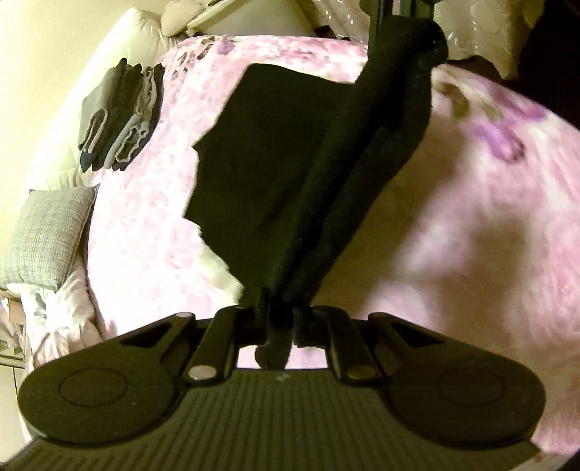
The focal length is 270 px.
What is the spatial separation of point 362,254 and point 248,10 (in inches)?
39.56

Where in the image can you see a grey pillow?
(47, 236)

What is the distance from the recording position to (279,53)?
1.336 ft

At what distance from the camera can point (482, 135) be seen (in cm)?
20.0

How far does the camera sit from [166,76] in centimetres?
69.8

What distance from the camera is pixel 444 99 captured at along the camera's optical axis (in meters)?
0.229

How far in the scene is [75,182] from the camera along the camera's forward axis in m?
0.857

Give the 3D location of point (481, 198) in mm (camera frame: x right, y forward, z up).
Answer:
(174, 192, 27)

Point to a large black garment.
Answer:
(253, 163)

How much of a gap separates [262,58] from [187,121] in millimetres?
206

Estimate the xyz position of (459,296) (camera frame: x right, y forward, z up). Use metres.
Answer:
(0.144, 0.184, -0.056)

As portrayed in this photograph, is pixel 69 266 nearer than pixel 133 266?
No

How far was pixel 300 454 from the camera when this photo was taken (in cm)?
3.7

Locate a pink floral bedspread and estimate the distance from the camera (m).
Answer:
[144,236], 0.505 m

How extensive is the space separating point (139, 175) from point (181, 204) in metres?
0.257

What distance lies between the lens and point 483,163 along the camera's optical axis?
0.641 feet

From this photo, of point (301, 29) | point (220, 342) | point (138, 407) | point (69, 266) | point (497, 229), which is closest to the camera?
point (138, 407)

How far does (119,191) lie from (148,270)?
34.6cm

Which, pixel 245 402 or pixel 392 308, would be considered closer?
pixel 245 402

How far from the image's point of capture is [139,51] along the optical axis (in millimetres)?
776
